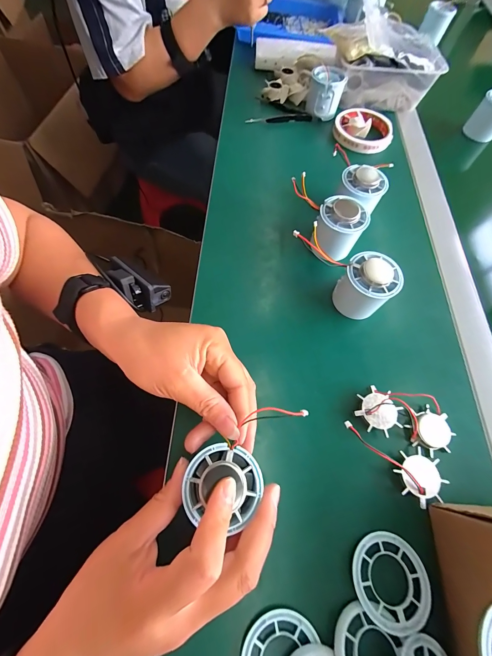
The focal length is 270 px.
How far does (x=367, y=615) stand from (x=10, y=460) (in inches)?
10.75

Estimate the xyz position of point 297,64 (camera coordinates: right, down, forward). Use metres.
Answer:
(0.086, -0.445, 0.460)

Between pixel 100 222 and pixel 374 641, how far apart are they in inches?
35.55

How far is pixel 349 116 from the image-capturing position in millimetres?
443

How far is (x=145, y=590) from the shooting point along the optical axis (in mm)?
151

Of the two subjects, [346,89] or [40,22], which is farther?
[40,22]

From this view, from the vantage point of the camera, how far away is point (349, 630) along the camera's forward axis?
19.4 cm

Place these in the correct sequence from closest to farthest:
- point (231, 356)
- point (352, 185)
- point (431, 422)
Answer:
1. point (231, 356)
2. point (431, 422)
3. point (352, 185)

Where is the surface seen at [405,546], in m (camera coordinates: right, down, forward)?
(0.128, 0.175, 0.219)

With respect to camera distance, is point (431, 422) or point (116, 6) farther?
point (116, 6)

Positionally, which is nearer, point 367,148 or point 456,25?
point 367,148

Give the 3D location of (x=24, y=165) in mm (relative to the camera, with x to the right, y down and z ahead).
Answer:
(-705, -518, 868)

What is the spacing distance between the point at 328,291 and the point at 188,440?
8.75 inches

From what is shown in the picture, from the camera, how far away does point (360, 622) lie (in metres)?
0.197

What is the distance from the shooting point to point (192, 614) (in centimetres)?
15.1

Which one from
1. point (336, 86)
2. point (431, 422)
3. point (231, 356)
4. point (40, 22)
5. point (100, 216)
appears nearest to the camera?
point (231, 356)

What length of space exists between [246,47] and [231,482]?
730 mm

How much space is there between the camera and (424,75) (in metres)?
0.424

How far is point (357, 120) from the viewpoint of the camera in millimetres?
433

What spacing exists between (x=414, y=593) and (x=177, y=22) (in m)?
0.789

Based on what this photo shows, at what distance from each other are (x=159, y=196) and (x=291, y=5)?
51.9 cm

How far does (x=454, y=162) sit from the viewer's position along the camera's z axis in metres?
0.515

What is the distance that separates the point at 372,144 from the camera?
16.50 inches
